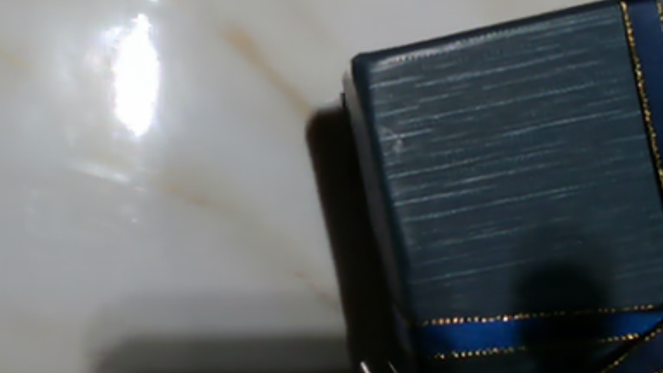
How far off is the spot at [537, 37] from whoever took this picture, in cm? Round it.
~21 cm

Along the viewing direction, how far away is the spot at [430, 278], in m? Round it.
~0.21 m

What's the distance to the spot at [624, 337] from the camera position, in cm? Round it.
~21 cm

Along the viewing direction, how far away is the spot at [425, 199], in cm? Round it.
~21 cm

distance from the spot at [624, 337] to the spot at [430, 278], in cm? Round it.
~5 cm

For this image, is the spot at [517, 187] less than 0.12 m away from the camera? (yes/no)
No

